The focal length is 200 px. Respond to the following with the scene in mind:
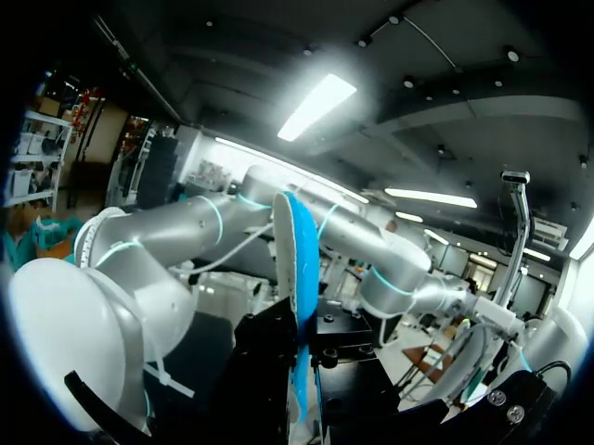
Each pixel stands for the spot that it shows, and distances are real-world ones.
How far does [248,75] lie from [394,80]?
255.3cm

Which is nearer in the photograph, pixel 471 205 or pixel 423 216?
pixel 471 205

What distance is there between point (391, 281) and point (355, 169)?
6.58 m

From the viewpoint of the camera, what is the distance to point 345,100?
2.68 m

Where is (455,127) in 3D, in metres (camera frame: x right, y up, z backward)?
(2.380, 1.637, -2.123)

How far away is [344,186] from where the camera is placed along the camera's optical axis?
648.6cm

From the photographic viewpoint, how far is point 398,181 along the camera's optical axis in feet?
17.73

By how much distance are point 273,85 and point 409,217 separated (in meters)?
6.10

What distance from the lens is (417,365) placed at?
30.53 inches

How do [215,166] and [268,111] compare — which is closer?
[268,111]

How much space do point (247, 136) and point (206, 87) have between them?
2.17 m

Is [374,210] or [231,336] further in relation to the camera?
[374,210]

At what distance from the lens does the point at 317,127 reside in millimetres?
4188

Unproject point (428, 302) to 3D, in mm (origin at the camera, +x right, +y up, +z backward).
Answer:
(341, -203, -443)

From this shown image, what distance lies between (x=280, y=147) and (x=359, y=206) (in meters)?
3.46

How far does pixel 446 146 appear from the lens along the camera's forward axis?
110.50 inches

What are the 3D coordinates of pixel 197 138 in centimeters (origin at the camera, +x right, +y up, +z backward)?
(-338.9, 285.4, -496.0)

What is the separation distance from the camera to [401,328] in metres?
2.92

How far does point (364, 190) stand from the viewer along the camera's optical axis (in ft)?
21.50

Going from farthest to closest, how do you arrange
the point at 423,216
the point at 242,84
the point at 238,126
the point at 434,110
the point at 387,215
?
1. the point at 387,215
2. the point at 423,216
3. the point at 238,126
4. the point at 242,84
5. the point at 434,110

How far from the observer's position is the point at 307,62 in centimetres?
196.8

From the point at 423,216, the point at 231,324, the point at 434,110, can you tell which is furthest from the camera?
the point at 423,216

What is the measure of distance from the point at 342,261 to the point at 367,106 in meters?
2.50
